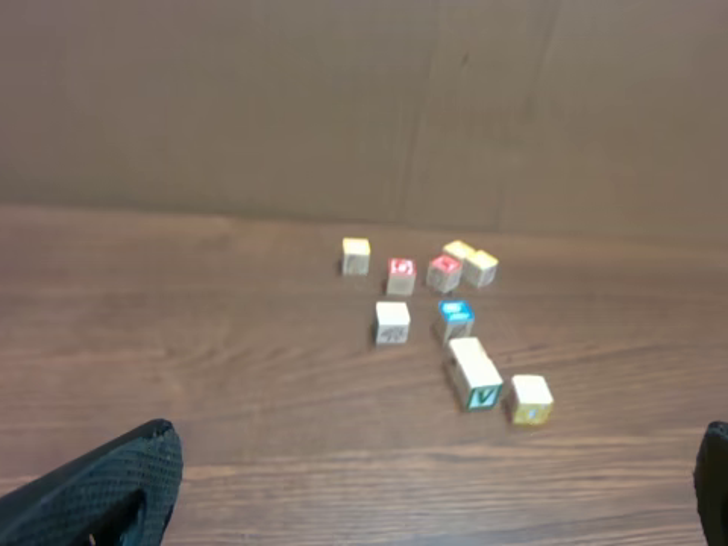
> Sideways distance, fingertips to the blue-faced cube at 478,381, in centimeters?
4.0 cm right
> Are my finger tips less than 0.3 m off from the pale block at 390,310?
nope
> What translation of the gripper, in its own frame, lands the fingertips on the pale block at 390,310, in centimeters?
4.0 cm left; 17.0 cm down; 34.3 cm forward
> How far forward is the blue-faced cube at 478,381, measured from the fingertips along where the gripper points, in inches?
10.5 in
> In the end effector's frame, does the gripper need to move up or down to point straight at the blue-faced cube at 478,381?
down
